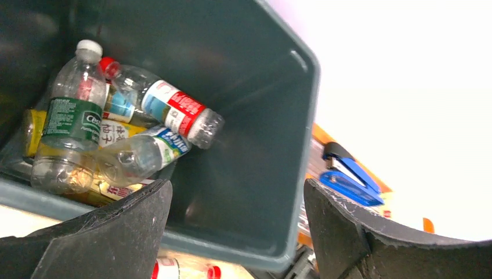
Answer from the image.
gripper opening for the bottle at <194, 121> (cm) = 5.8
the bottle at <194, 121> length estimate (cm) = 22.1
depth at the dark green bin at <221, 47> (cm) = 35.0
